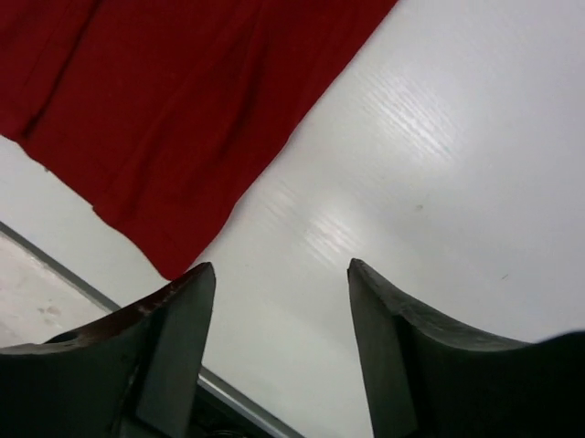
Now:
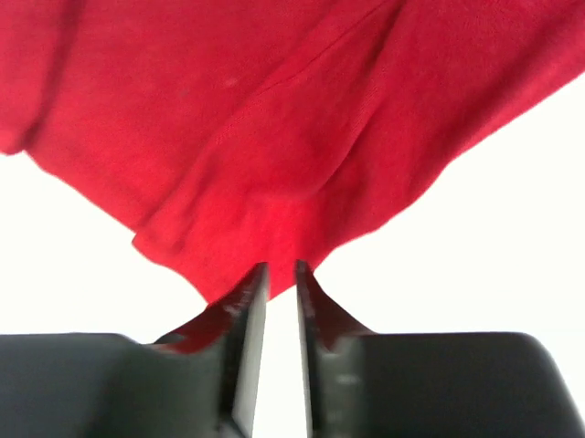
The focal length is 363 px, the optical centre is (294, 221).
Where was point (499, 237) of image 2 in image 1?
[454, 30]
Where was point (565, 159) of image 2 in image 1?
out of view
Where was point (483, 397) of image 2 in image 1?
on the gripper
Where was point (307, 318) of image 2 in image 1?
on the gripper
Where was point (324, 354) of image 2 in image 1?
on the gripper
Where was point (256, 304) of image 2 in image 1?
on the gripper
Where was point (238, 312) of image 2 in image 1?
on the gripper
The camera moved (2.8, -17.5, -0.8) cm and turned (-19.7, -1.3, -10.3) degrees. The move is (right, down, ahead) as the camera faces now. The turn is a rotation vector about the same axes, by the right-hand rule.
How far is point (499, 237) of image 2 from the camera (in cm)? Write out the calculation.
In image 1: (454, 30)
Lens distortion: small
Without the rotation = (454, 30) rotated by (19.7, 1.3, 10.3) degrees = (567, -130)
Shift in y = -130 - 237 = -367 px
Pixels from centre = -130 - 221 = -351 px
Depth = (focal length * move down - pixels from centre * move ahead) / shift = (363 * (-17.5) - (-351) * (-0.8)) / (-367) = (-6352.5 - 280.8) / (-367) = -6633.3 / (-367) = 18.1 cm
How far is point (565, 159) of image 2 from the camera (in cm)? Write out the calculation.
In image 1: out of view, so can't triangulate
Depth: about 14.9 cm
